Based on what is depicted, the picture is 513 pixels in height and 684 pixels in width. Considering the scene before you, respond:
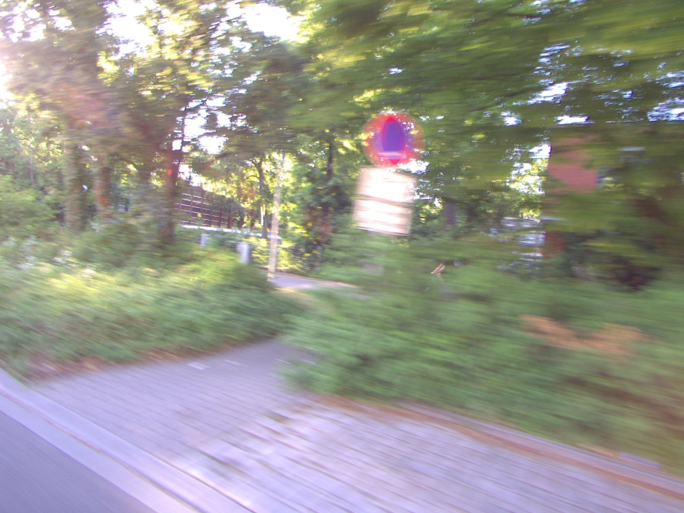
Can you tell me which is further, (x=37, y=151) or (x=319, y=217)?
(x=37, y=151)

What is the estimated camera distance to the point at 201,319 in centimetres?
581

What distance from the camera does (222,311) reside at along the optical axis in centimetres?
629

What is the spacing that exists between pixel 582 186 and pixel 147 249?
306 inches

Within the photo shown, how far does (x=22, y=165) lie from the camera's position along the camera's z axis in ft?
109

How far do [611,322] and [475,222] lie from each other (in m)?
13.9

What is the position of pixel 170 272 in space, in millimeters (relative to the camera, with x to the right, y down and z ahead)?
(-3338, 305, 8422)

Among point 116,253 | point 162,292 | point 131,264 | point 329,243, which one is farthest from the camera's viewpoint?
point 329,243

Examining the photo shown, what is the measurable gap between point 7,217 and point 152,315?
889 centimetres

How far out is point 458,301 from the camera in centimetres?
478

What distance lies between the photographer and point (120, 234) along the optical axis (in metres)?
10.9

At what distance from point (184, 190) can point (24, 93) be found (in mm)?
3075

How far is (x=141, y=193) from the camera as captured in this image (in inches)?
373

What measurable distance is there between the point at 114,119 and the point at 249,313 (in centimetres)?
456

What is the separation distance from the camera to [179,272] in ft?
28.0

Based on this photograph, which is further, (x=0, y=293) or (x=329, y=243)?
(x=329, y=243)

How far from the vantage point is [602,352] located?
3.37 meters

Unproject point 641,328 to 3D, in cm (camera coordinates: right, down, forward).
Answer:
(307, 70, 413)

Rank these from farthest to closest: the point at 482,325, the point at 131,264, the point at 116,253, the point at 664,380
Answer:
the point at 116,253, the point at 131,264, the point at 482,325, the point at 664,380

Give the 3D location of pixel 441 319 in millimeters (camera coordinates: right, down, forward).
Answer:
(1073, 651, 4458)

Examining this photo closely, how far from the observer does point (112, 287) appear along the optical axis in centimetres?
617

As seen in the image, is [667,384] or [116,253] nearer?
[667,384]

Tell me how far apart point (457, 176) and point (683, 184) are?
3.04m
